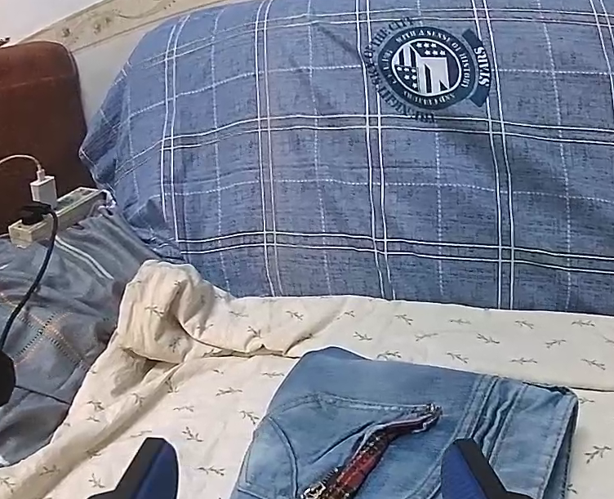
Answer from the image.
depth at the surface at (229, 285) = 67.5 centimeters
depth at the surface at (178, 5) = 94.1 centimeters
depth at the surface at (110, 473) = 39.2 centimeters
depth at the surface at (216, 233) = 68.0 centimeters
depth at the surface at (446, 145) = 56.4 centimeters
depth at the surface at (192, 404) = 47.8 centimeters
